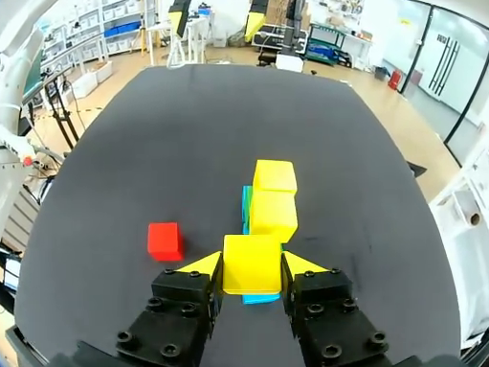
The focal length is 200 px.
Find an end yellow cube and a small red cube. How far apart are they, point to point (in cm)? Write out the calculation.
End yellow cube: pixel (274, 175), depth ~ 15.7 cm
Small red cube: pixel (165, 244), depth ~ 16.6 cm
Difference in the image plane ~ 11.7 cm
Depth difference = 16.6 - 15.7 = 0.9 cm
Total distance = sqrt(difference in the image plane**2 + depth difference**2) = sqrt(11.7**2 + 0.9**2) = 11.7 cm
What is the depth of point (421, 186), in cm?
149.7
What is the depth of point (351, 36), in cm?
311.7
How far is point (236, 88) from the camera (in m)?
0.433
